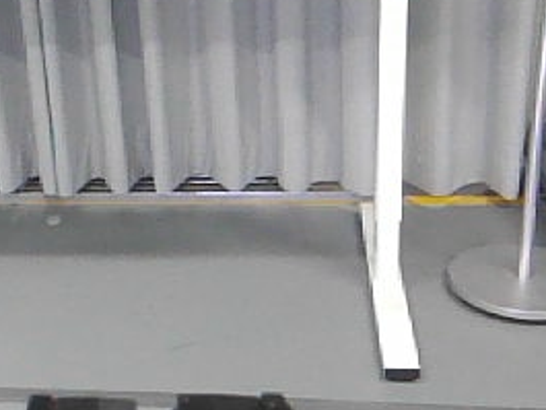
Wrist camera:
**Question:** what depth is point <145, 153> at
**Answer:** I'd say 2.429 m.

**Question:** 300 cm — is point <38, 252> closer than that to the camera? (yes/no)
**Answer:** Yes.

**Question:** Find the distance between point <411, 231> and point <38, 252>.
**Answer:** About 0.821 m apart.

